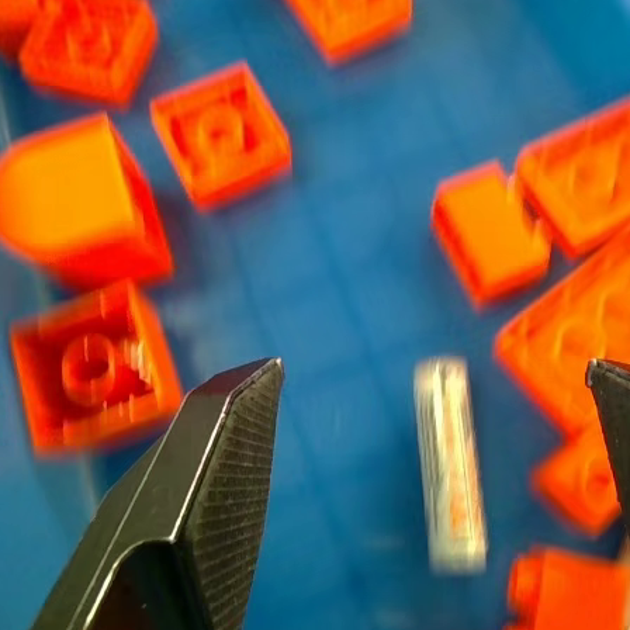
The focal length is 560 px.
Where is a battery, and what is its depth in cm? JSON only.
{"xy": [452, 481], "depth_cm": 13.6}
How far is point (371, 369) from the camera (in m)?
0.15
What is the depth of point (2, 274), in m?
0.15
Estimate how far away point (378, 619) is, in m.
0.14
